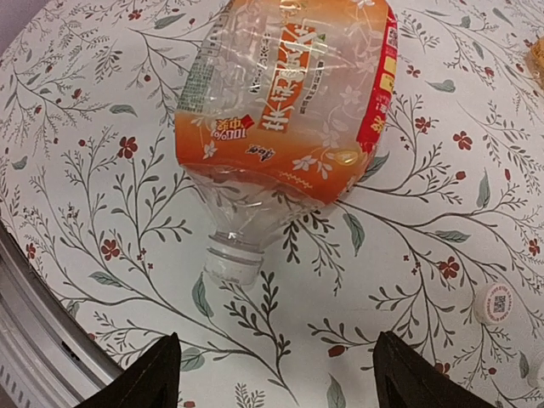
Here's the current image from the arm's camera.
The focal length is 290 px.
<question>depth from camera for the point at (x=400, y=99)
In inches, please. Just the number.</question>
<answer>7.7</answer>
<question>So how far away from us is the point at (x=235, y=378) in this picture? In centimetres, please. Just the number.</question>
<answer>15.9</answer>
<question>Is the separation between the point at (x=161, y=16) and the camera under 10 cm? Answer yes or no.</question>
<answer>No</answer>
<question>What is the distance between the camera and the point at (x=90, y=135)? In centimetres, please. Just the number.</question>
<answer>20.5</answer>
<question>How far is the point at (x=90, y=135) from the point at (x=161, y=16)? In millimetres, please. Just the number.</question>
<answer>138</answer>
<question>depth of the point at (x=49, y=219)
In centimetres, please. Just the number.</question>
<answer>19.1</answer>
